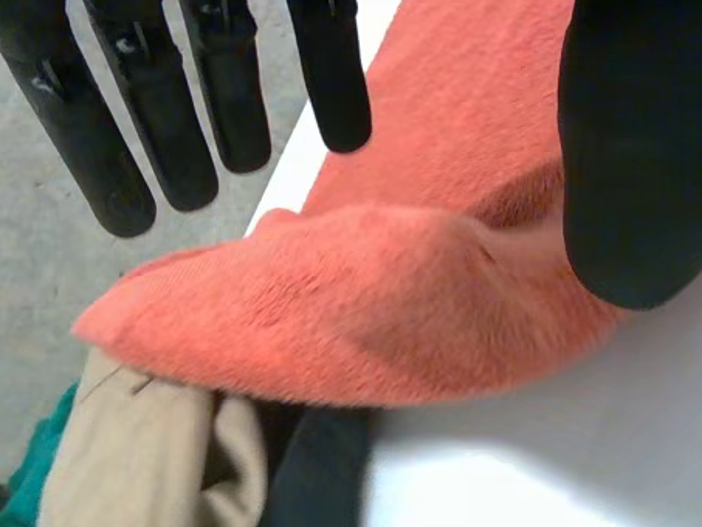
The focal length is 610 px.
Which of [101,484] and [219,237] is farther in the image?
[219,237]

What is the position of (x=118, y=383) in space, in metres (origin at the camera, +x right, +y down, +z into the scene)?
(-0.095, 0.049, 0.243)

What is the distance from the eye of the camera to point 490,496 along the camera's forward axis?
0.188 meters

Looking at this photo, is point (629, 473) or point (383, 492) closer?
point (629, 473)

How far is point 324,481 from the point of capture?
22.2 centimetres

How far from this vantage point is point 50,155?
595mm

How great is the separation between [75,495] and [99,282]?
431mm

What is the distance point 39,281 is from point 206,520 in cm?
48.8

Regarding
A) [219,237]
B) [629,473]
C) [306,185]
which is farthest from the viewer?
[219,237]

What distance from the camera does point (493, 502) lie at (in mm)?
185

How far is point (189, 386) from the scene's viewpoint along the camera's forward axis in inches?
9.11

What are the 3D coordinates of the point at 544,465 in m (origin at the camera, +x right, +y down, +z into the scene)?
(0.057, 0.060, 0.180)

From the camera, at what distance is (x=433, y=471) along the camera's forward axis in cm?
21.3

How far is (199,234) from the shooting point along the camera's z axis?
65.8 cm

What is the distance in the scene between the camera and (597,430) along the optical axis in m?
0.174

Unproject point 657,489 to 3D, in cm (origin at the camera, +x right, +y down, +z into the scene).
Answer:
(7.7, 5.7, 15.4)

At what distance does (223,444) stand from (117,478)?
0.038 metres

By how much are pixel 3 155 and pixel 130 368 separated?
44.3cm

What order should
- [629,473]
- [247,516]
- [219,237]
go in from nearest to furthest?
[629,473], [247,516], [219,237]

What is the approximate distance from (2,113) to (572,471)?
60.6 cm

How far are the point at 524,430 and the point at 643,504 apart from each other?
0.141ft

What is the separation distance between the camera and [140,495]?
194mm
